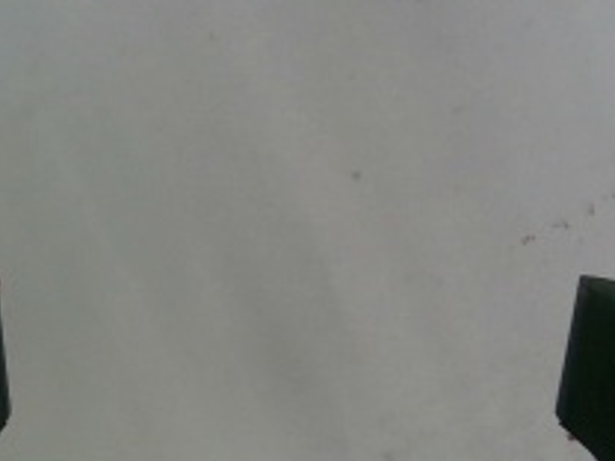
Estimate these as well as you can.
Query: Please tell me the depth of the bare white sheet at (261, 211) as seen from the camera. Measure in m.
Result: 0.194 m
Query: Estimate the camera's range to pixel (498, 63). Measure in m.
Result: 0.198 m
Query: Depth to pixel (149, 131), please. Measure in m.
Result: 0.187 m
Query: distance camera pixel (560, 282)
Measure in m.
Result: 0.209 m
Query: Pixel (81, 406) — depth? Measure in m.
Result: 0.194 m
